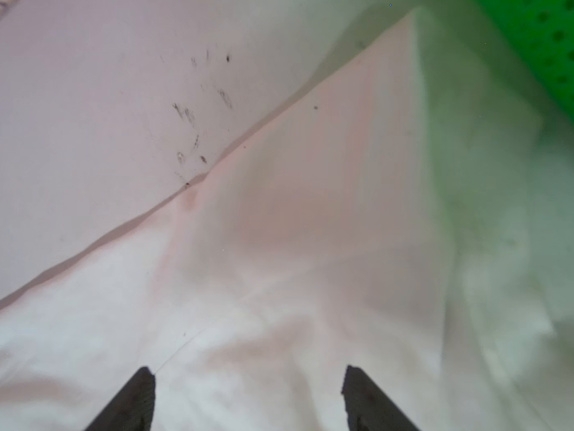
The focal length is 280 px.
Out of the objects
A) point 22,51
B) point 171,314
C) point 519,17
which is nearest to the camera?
point 519,17

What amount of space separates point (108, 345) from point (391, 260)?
6.55 inches

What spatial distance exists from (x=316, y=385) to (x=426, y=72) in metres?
0.143

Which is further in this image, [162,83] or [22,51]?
[22,51]

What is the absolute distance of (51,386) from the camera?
0.160 metres

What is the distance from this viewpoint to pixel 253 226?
0.476ft

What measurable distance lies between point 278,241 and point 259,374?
6.4 cm

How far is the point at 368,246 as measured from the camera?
0.135m

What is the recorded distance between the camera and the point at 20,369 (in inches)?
6.54

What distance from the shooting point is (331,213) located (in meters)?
0.139

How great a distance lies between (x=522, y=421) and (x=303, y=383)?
8.4 cm

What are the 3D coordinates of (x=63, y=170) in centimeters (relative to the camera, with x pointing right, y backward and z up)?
(-15.2, -17.1, 2.9)

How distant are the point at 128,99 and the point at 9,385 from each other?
0.205 metres

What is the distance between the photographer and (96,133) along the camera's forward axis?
0.550 feet

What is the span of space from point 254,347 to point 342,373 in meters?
0.043

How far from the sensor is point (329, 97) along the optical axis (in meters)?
0.142

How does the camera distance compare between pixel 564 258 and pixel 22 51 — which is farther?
pixel 22 51

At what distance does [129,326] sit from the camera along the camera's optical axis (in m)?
0.153

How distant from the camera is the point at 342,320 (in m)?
0.135

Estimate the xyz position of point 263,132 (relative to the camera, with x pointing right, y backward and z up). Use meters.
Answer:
(-0.014, -0.147, 0.041)

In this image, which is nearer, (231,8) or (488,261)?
(488,261)

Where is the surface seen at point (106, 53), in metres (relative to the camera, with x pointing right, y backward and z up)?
(-0.119, -0.170, 0.100)

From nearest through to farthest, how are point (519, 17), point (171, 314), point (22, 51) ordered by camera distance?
point (519, 17) → point (171, 314) → point (22, 51)
